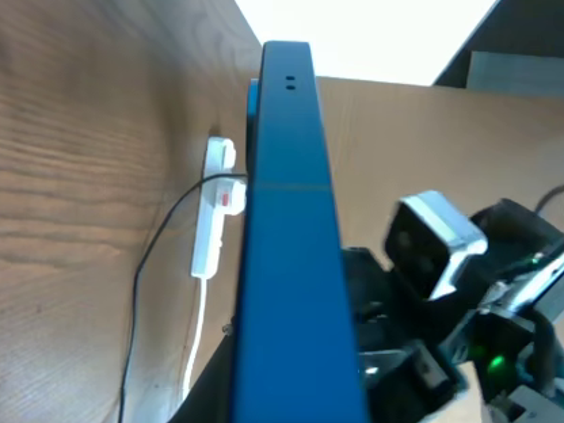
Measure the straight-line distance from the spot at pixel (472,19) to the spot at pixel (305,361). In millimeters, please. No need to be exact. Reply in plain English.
roughly 695 mm

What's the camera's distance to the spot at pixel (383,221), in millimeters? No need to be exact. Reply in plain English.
Roughly 987 mm from the viewpoint.

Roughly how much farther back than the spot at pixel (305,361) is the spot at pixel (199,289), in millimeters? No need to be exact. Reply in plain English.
638 mm behind.

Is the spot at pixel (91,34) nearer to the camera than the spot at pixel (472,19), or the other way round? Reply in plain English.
Should be the spot at pixel (91,34).

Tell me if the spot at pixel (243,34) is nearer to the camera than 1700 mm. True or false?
True

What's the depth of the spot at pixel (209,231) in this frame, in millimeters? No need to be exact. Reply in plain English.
About 630 mm from the camera.

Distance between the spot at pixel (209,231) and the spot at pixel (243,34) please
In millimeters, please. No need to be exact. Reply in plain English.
Approximately 335 mm.

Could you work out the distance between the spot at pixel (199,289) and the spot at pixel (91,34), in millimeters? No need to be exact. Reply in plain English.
~453 mm

